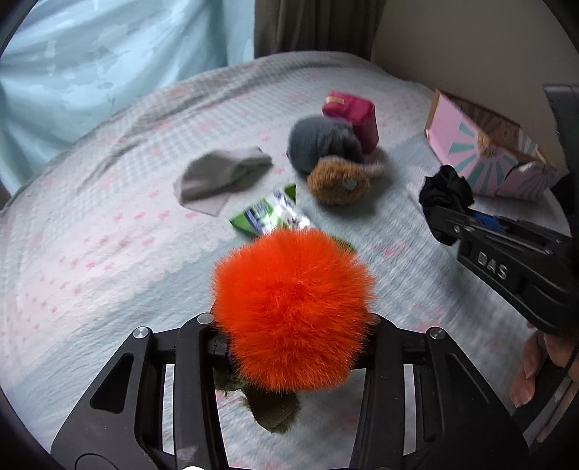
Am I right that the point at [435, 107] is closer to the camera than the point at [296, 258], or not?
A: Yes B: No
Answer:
B: No
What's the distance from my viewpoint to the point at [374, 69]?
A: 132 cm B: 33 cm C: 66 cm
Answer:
C: 66 cm
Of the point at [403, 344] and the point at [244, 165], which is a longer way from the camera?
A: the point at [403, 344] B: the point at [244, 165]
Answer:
B: the point at [244, 165]
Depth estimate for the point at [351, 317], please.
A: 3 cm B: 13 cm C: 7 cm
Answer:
C: 7 cm
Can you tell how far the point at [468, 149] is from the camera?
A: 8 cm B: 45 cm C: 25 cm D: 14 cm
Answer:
C: 25 cm
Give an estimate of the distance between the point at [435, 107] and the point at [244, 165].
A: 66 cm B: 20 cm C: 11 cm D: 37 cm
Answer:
D: 37 cm
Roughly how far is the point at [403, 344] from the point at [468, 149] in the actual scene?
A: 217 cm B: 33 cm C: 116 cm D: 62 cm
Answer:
B: 33 cm
